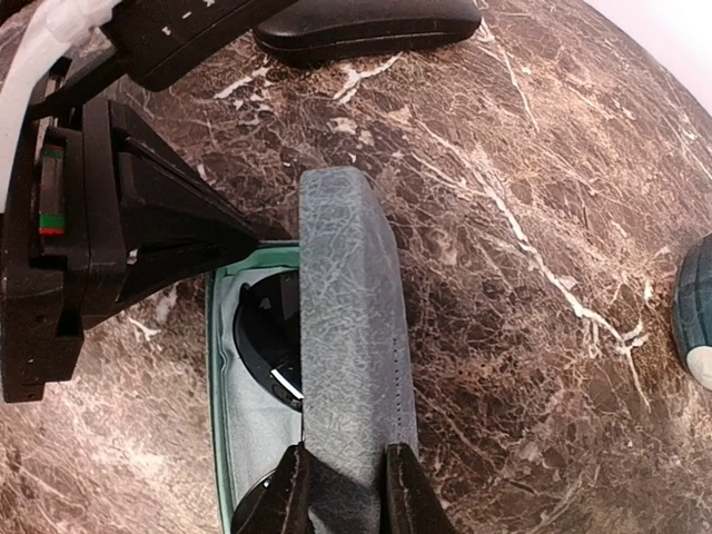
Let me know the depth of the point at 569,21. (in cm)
~28.4 cm

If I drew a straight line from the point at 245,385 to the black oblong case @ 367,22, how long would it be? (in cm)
~20.5 cm

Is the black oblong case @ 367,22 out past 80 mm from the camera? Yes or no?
Yes

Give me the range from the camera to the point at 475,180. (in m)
~0.205 m

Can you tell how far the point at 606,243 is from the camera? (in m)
~0.205 m

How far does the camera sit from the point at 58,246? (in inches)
~2.4 in

